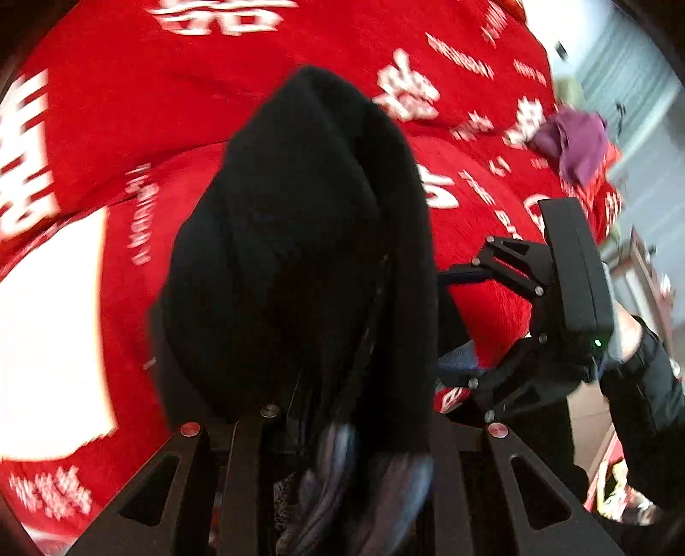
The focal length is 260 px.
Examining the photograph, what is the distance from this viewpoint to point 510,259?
0.532ft

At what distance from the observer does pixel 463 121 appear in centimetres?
54.5

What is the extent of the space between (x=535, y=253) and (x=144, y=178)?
527 millimetres

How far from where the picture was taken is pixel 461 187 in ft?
1.435

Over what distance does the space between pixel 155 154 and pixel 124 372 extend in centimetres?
32.6

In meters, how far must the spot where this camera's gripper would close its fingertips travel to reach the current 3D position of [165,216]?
0.354

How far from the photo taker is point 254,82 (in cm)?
29.3

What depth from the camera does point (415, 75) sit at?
0.396m

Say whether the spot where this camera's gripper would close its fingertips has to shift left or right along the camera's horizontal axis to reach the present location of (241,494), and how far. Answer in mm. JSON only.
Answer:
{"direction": "left", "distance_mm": 24}

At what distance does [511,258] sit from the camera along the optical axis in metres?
0.162

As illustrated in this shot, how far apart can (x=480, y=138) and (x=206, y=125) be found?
73.1cm

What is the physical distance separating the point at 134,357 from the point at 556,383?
0.372m

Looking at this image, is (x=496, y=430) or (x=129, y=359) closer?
(x=496, y=430)

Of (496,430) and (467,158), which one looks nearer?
(496,430)

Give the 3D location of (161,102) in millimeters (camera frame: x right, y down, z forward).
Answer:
(-266, -280, 241)

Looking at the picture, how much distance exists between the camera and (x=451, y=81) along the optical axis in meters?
0.438

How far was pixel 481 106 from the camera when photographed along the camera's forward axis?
1.732 ft

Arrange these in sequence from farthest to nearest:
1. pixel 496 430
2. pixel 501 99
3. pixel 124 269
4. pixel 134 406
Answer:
pixel 501 99
pixel 124 269
pixel 134 406
pixel 496 430

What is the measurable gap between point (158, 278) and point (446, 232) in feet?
1.294

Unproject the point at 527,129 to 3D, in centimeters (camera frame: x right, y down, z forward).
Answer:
(69.1, -61.9, 66.9)

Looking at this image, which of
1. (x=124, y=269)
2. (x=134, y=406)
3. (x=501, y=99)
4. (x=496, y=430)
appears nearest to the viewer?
(x=496, y=430)

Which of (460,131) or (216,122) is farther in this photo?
(460,131)

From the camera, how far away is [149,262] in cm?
28.1

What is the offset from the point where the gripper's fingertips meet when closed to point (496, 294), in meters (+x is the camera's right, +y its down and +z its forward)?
(0.215, -0.034, 0.199)

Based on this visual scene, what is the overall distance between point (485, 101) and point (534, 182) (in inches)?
10.73

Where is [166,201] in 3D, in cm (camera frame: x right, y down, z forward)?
(-27.7, -14.5, 32.9)

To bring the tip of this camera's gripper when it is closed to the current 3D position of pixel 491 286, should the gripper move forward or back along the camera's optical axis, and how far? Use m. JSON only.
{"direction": "forward", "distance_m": 0.201}
